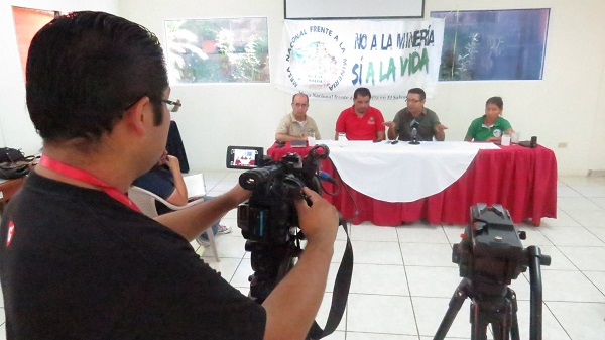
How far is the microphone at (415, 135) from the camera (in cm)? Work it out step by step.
Opposite edges: (414, 127), (414, 144)
Physical span parallel to the image plane ~ 15.0 cm
Apparent span = 144 - 127 = 17 px
Focal length ~ 390 px
Distance = focal length * physical span / apparent span = 390 * 15.0 / 17 = 344.1 cm
